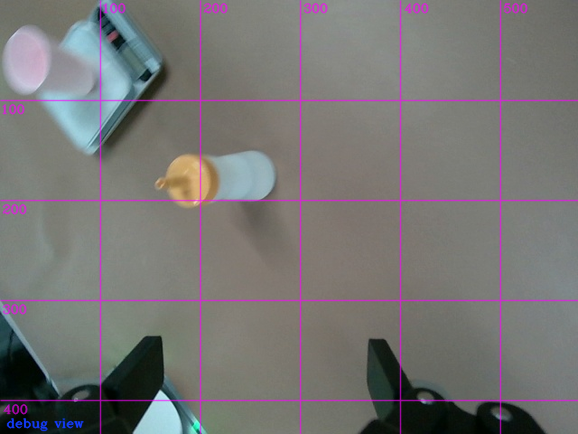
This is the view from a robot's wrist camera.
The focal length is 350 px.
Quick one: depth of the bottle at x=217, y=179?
Roughly 36.3 cm from the viewpoint.
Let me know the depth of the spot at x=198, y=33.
It's 50.0 cm away.
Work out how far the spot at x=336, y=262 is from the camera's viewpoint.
About 48.2 cm from the camera.
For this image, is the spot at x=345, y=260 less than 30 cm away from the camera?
no
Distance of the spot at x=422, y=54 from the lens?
Approximately 41.1 cm.
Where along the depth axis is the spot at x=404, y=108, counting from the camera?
Around 42.5 cm.
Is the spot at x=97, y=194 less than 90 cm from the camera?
yes
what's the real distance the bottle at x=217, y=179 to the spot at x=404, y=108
roughly 24.3 cm
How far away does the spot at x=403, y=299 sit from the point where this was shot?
It's roughly 45.9 cm from the lens.
